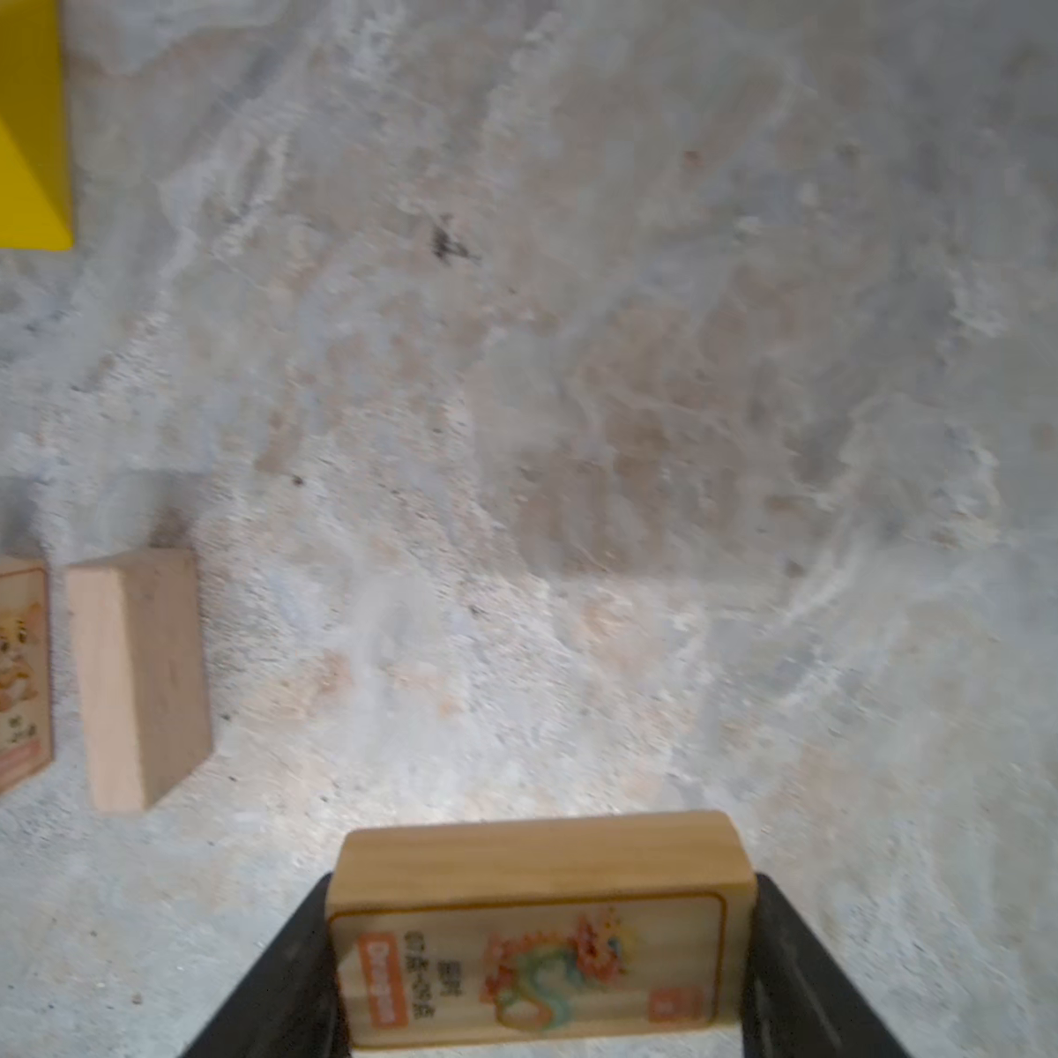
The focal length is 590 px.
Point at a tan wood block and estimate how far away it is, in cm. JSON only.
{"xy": [133, 600], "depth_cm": 14.4}
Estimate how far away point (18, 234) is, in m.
0.152
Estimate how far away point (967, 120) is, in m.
0.146
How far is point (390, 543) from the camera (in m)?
0.167
